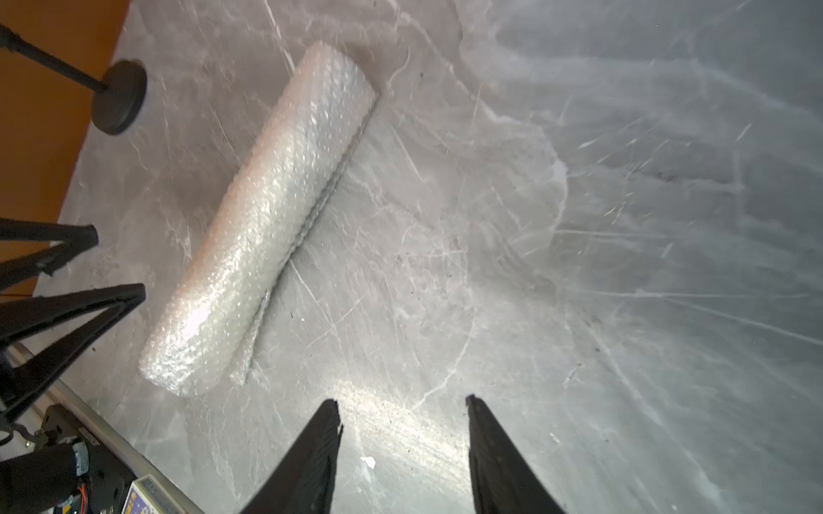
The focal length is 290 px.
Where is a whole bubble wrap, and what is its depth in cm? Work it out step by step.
Location: (267, 214)
Opposite edges: (177, 395), (354, 62)
Span in the image = sqrt((354 - 177)^2 + (395 - 62)^2) = 377 px
Physical span ≈ 31.5 cm
Depth = focal length * physical span / span in the image = 290 * 31.5 / 377 = 24.2 cm
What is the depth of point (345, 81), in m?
0.246
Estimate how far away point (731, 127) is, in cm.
18.5
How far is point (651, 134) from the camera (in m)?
0.199
